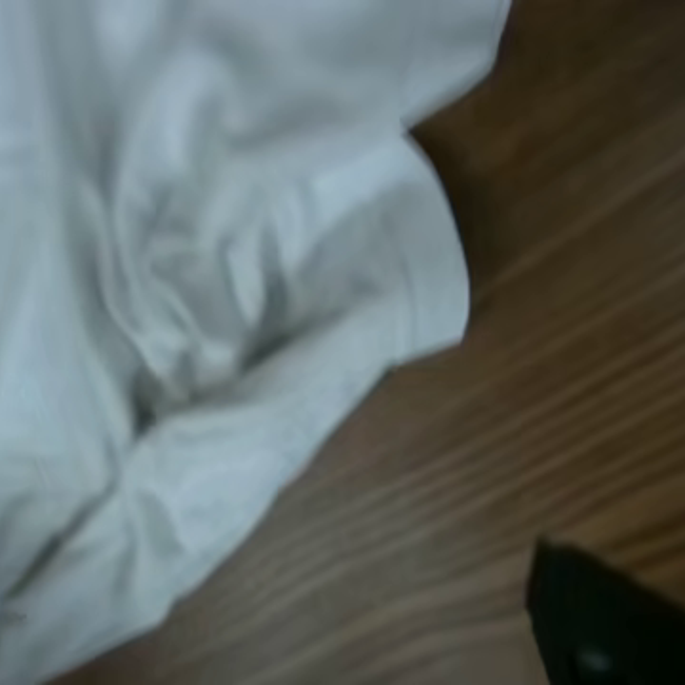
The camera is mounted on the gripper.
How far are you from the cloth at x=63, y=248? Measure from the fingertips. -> 0.198 m
